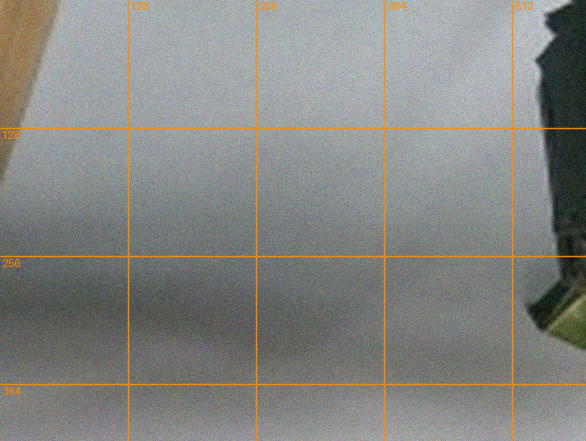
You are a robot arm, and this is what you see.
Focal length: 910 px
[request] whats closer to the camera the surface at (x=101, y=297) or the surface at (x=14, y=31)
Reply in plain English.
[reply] The surface at (x=14, y=31) is the nearer one.
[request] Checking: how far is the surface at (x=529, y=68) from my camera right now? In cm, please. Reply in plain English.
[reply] 20.3 cm or so.
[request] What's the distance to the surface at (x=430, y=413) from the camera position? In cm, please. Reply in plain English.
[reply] The depth is 30.0 cm.
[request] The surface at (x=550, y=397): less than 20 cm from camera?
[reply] no
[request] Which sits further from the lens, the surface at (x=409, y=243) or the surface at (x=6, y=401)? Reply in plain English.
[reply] The surface at (x=6, y=401) is the more distant one.
